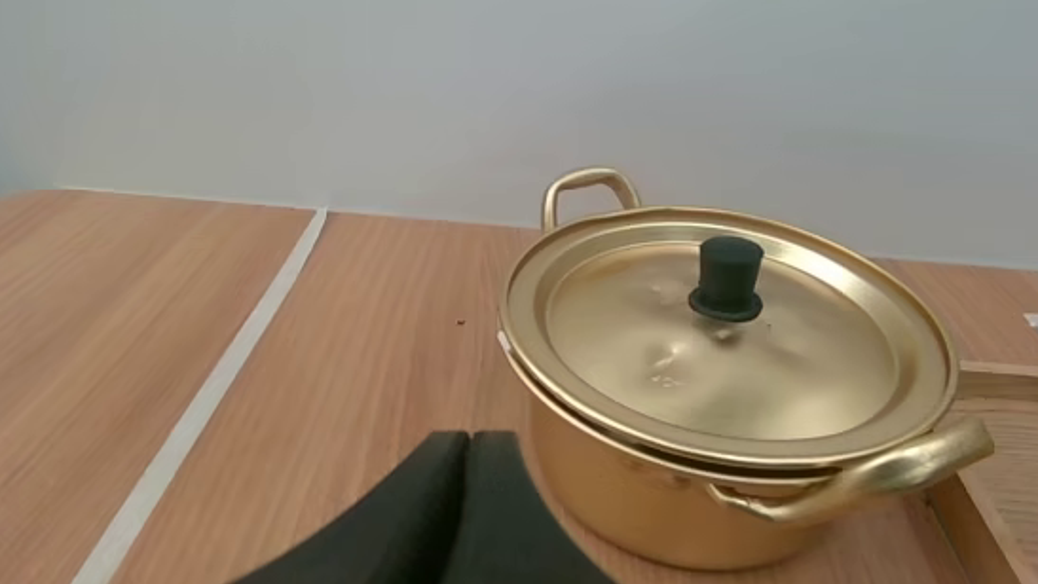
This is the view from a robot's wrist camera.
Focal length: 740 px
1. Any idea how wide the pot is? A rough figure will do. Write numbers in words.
fifteen centimetres
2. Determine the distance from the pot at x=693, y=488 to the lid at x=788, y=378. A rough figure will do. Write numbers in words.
five centimetres
